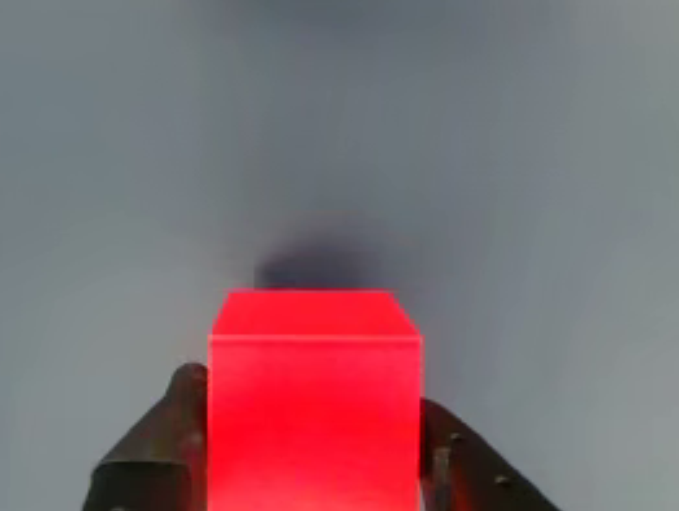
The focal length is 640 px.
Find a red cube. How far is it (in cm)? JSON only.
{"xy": [314, 369], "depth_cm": 11.4}
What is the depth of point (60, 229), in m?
0.166
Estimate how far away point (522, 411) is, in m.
0.163
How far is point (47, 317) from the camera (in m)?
0.168
